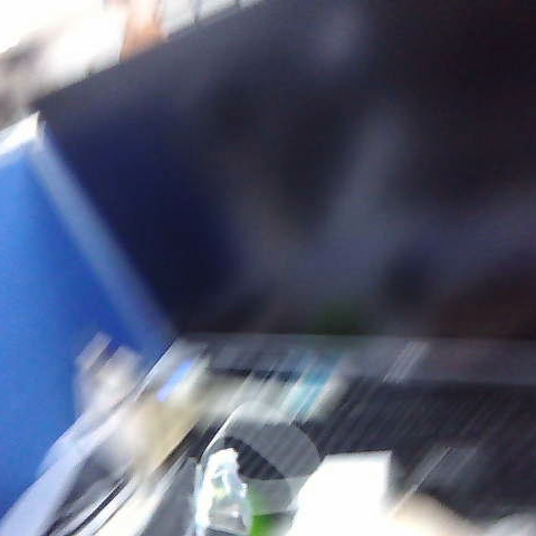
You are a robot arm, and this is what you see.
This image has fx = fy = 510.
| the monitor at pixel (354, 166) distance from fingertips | 322 millimeters. |
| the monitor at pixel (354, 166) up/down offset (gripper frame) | Down: 55 millimeters. |
